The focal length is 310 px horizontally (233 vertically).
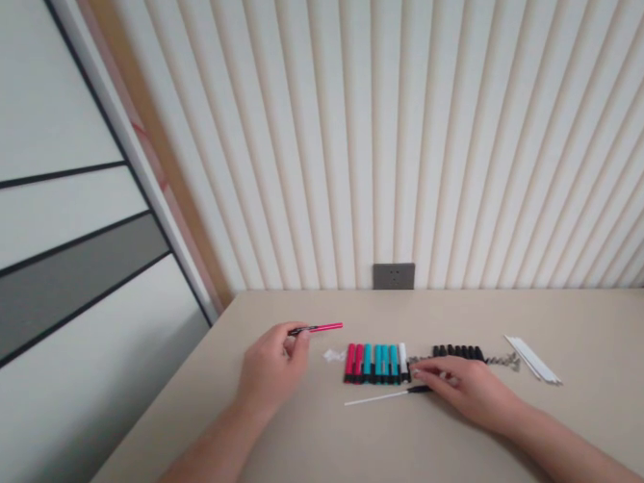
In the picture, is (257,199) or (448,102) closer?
(448,102)

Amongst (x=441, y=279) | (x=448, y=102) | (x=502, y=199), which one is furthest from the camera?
(x=441, y=279)

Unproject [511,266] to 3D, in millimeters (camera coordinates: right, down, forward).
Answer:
(406, 71, 587)

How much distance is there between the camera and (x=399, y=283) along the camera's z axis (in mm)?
647

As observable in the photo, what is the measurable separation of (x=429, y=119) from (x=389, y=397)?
0.53 metres

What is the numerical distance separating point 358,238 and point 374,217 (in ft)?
0.22

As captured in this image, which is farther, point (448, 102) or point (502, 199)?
point (502, 199)

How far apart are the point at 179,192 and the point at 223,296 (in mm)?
319

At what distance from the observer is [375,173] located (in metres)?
0.51

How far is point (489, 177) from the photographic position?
0.48 m

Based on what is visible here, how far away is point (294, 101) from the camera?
1.515 feet

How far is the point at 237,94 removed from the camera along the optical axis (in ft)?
1.54

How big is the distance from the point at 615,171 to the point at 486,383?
1.692 ft

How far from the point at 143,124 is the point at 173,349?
1.666 feet

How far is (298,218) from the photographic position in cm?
58.4

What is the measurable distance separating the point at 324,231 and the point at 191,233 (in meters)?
0.25

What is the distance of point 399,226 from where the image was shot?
563 millimetres

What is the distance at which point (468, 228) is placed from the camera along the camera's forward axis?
548 mm

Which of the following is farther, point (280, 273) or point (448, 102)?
point (280, 273)

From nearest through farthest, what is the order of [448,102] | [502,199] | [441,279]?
[448,102] → [502,199] → [441,279]

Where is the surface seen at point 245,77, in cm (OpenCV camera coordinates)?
(-10.0, -29.7, 45.4)

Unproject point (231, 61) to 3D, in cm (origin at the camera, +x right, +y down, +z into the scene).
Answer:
(-11.4, -31.7, 44.5)

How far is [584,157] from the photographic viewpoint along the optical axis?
1.439 ft
